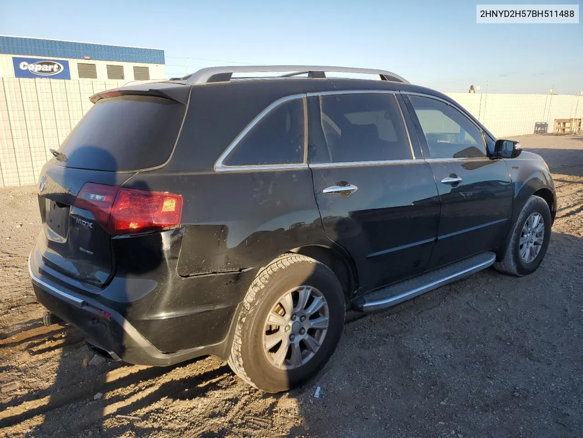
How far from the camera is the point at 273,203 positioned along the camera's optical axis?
2486 mm

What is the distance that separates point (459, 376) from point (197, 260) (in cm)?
202

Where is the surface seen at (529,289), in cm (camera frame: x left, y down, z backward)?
(-244, 72, -433)

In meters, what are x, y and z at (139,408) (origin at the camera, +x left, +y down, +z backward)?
(0.94, 1.16, -2.60)

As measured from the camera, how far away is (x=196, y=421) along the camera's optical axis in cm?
251

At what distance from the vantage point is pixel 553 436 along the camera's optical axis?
2.42 meters

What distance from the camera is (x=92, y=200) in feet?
7.38

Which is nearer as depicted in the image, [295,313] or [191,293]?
[191,293]

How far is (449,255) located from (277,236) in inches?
75.2

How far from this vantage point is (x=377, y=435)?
2430 millimetres

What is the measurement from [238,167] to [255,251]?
0.50m

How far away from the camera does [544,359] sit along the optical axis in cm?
317

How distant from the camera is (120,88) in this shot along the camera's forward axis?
276 cm

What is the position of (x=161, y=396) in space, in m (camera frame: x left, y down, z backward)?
(0.84, 1.14, -2.73)

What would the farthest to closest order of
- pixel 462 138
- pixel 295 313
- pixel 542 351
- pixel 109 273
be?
pixel 462 138, pixel 542 351, pixel 295 313, pixel 109 273

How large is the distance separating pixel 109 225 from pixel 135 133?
0.56 meters

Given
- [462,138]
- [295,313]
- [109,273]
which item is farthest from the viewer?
[462,138]

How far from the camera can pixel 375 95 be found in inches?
130

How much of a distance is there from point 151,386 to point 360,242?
1708 mm

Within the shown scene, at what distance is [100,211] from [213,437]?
1399 mm

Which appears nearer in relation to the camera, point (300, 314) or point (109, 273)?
point (109, 273)

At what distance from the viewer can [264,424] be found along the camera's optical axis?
8.21 feet

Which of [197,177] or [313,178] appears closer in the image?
[197,177]
